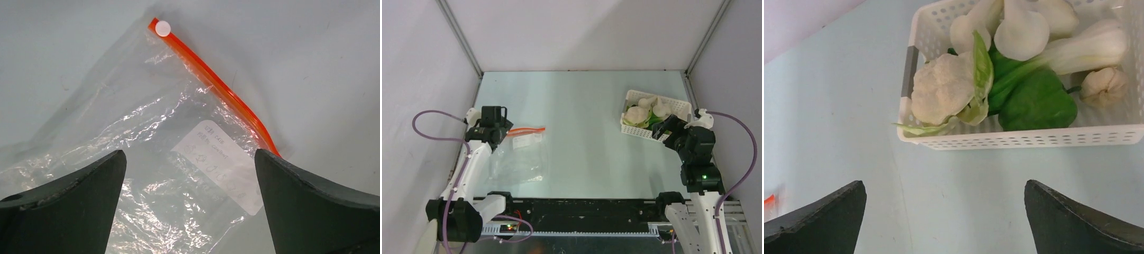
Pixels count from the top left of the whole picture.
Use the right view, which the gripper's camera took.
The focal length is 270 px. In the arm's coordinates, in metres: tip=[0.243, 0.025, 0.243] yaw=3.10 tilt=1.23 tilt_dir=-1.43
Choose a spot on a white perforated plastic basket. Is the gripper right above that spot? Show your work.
White perforated plastic basket: pixel (1042, 137)
Spot straight below the gripper: (1027, 216)
Error right in the image: about 0.035 m
Error up in the image: about 0.080 m
Image right, in the arm's axes = (cos(yaw), sin(yaw)) = (cos(3.10), sin(3.10)) = (-0.999, 0.042)
Image up, in the arm's axes = (-sin(yaw), cos(yaw)) = (-0.042, -0.999)
Move = error right * image right + error up * image up = 0.035 * (-0.999, 0.042) + 0.080 * (-0.042, -0.999) = (-0.038, -0.078) m
New position = tip + move = (0.243, 0.025) + (-0.038, -0.078) = (0.205, -0.053) m
Distance to move = sqrt((-0.038)^2 + (-0.078)^2) = 0.087 m
Lined up (within 0.02 m)? 0.087 >= 0.02, so no
